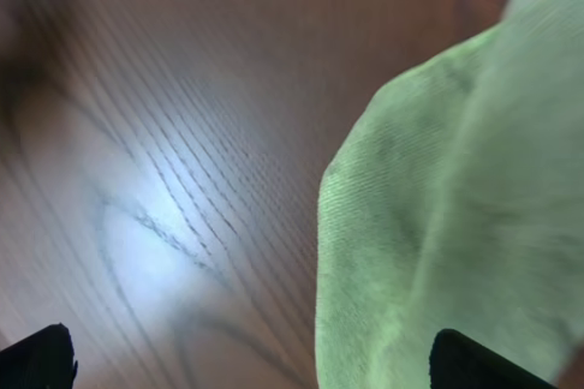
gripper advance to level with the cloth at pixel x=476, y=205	4.4in
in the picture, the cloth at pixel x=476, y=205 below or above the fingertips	above
